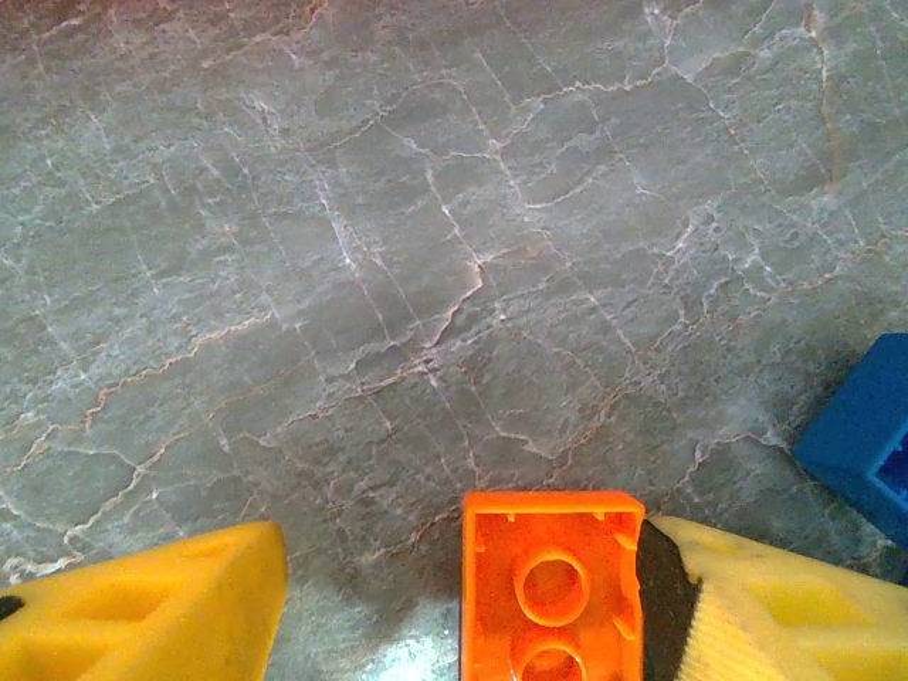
Figure out the three-component gripper-frame offset to the orange brick at (554,586). (Unit: millimeters)
Seen from the gripper's frame, the fingertips reach the orange brick at (554,586) by moving 18 mm right, 13 mm down and 4 mm forward.
Report fingertip-to-blue brick at (870,447) range. (Unit: millimeters)
The separation between the fingertips and the blue brick at (870,447) measures 73 mm.
